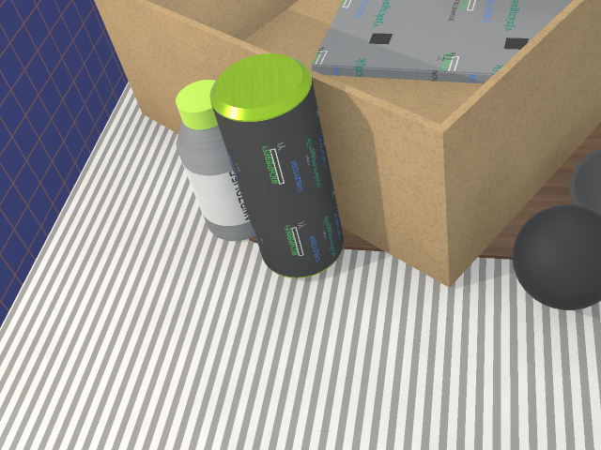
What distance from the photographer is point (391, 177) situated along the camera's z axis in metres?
0.402

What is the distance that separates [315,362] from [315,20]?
340mm

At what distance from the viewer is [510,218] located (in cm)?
45.8

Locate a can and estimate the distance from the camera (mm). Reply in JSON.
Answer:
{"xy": [280, 161], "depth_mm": 383}

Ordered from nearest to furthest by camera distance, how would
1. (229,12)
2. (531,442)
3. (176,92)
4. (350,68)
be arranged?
(531,442) → (176,92) → (350,68) → (229,12)

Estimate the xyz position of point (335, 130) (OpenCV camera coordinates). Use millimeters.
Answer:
(20, -52, 411)

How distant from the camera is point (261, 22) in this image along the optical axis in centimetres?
64.8

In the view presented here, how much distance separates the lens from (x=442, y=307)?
0.429 meters

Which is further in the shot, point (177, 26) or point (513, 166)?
point (177, 26)

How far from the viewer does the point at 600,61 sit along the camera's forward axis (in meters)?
0.454

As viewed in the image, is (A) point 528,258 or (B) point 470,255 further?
(B) point 470,255

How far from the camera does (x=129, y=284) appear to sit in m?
0.483

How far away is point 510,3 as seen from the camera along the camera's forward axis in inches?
23.39

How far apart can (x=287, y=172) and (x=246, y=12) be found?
11.33 inches

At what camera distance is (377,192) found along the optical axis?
422mm

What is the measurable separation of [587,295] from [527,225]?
0.155 ft

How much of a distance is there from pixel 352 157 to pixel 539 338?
143mm

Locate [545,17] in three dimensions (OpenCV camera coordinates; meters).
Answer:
(0.189, -0.161, 0.574)
